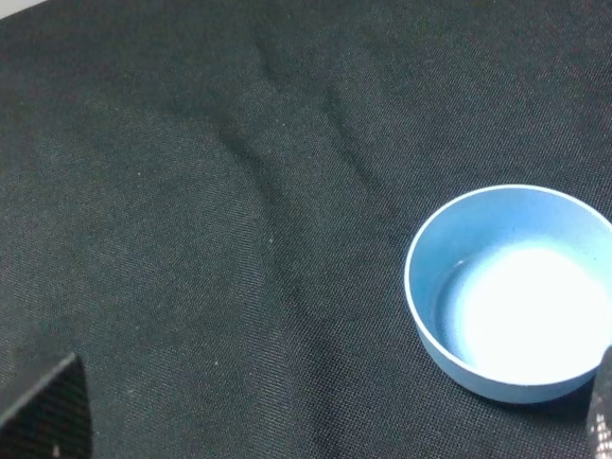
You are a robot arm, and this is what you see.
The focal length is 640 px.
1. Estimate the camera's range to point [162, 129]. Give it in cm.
51.3
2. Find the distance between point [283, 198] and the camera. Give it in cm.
45.4
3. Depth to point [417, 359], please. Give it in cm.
37.3
